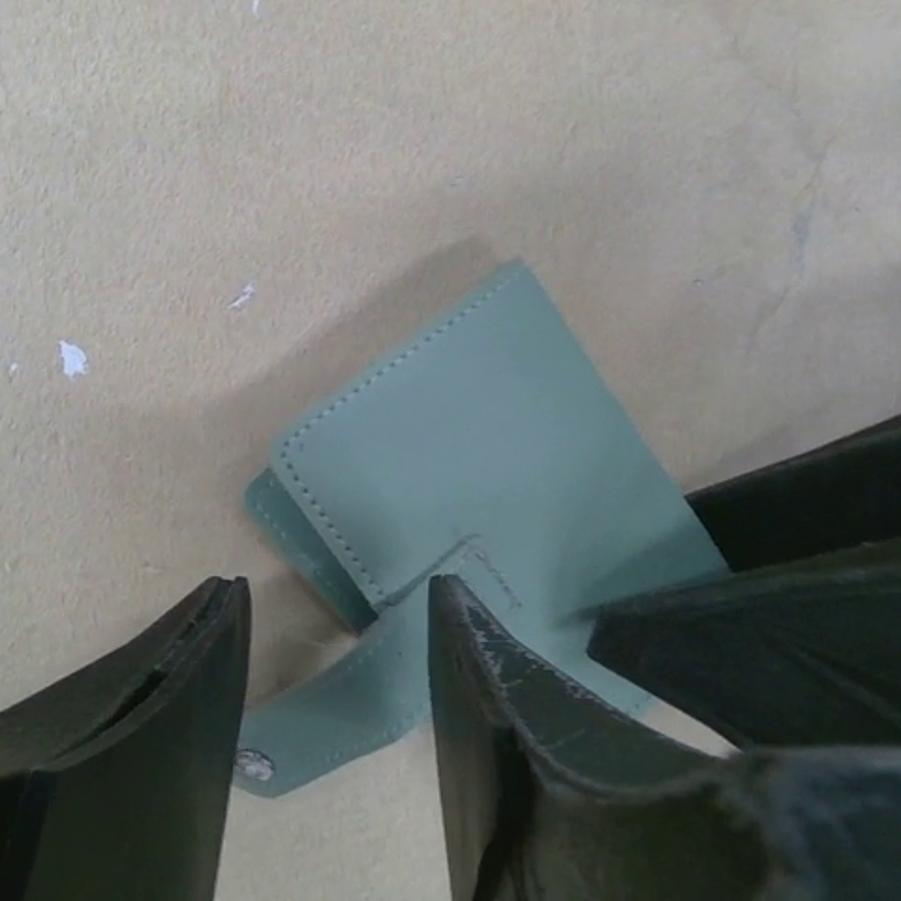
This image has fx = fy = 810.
What lateral offset separates the sage-green card holder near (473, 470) from the gripper's fingertips, in centimetres?
Right 2.8 centimeters.
Along the approach direction, how far must the gripper still advance to reach the sage-green card holder, in centimetres?
3.3 centimeters.
